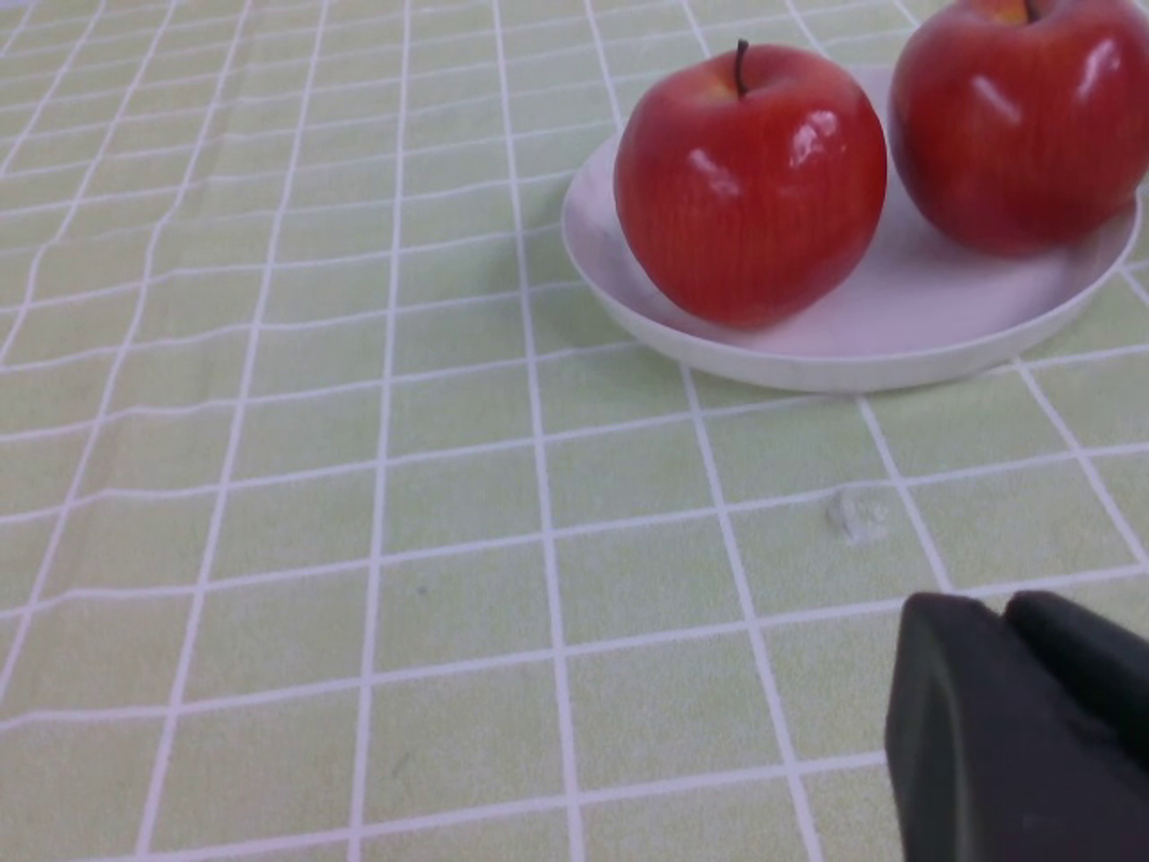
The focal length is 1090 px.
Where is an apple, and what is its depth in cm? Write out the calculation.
Location: (751, 153)
Opposite edges: (628, 245), (879, 120)
Span in the image = √((879 − 628)² + (245 − 120)²) = 280 px
Actual span ≈ 8.0 cm
Distance = focal length × actual span ÷ span in the image = 1090 × 8.0 ÷ 280 = 31.1 cm
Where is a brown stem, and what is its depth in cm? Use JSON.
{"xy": [744, 54], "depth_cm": 32.4}
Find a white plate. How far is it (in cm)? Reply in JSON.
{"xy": [927, 313], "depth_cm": 34.6}
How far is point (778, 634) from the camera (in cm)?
26.7
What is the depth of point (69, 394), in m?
0.375
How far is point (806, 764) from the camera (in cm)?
24.1
